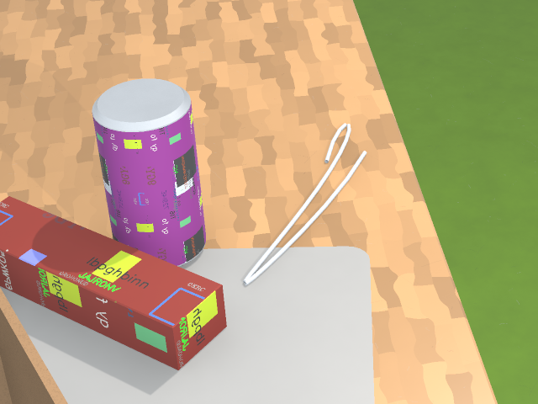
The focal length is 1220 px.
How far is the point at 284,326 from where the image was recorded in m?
0.797

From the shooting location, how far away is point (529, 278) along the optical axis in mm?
1775

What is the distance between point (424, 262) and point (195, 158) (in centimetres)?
17.4

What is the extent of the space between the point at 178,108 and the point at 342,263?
0.526 feet

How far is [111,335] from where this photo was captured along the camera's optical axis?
31.27 inches

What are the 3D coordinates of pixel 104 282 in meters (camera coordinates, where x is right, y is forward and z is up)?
(-0.106, 0.788, -0.052)

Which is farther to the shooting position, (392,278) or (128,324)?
(392,278)

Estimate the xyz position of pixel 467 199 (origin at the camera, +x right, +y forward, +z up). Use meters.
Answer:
(0.318, 1.947, 0.003)

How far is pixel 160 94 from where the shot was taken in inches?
31.99

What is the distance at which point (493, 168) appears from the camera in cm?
201.6

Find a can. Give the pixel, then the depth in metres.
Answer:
(151,168), 0.801 metres

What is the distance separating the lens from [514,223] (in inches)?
74.32

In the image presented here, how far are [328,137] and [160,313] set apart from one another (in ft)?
0.930

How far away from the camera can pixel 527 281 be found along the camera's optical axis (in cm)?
176.9

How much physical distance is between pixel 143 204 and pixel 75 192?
0.471 ft

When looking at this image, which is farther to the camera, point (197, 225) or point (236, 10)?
point (236, 10)

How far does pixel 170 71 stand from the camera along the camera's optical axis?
1.097 meters

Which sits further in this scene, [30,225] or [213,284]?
[30,225]
